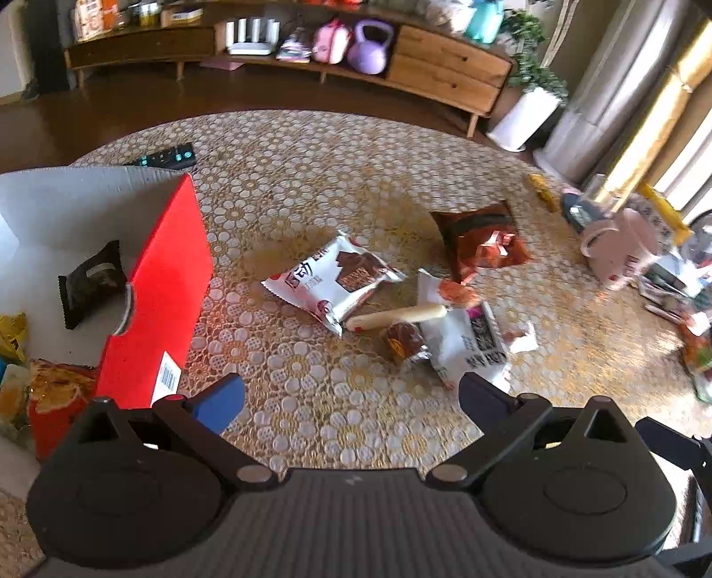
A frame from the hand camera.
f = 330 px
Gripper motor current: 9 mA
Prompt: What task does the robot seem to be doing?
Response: Sorting snacks into a box

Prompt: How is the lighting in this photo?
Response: Bright light comes in from the right and leaves a glare on the tablecloth.

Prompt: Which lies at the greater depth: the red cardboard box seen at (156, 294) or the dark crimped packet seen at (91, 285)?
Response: The dark crimped packet

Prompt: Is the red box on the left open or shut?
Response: Open

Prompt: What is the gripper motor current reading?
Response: The gripper motor current reads 9 mA.

